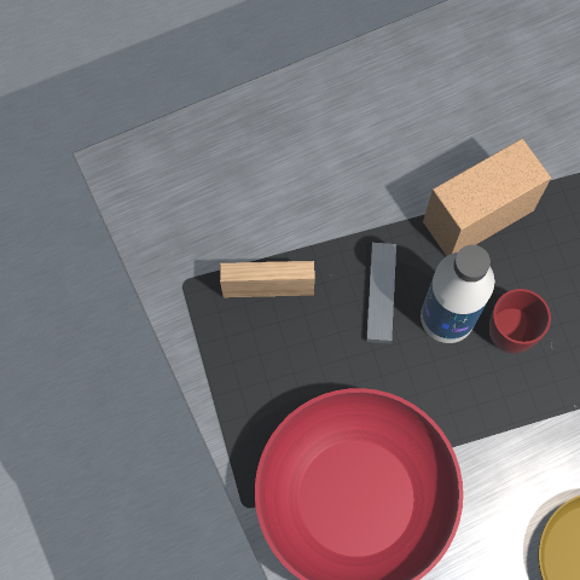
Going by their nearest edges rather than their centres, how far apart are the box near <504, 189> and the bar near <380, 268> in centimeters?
4.0

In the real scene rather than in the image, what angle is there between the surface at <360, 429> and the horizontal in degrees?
32

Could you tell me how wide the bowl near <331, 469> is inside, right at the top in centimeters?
18.0

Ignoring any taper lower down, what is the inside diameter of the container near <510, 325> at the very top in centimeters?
5.1

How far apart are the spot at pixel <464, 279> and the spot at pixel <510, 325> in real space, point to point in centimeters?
16.3

